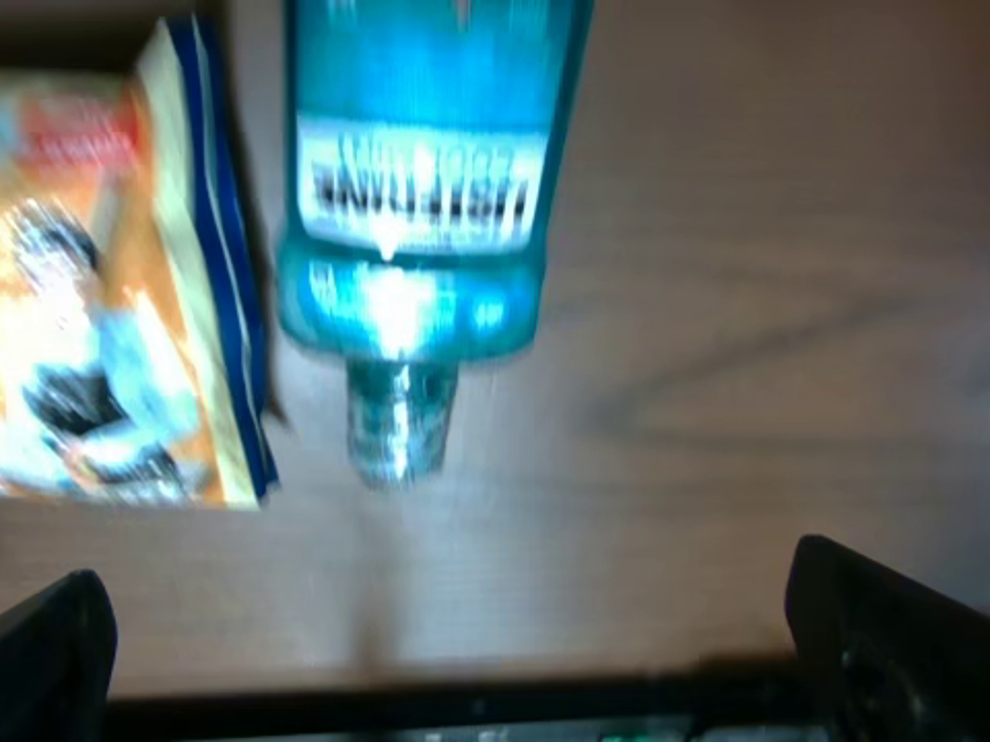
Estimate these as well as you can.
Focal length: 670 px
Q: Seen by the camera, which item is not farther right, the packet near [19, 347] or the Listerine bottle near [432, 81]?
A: the packet
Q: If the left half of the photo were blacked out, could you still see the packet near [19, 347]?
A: no
